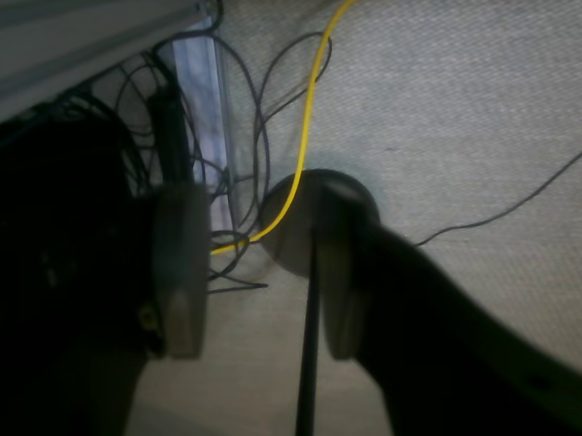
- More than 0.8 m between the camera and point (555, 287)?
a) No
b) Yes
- a
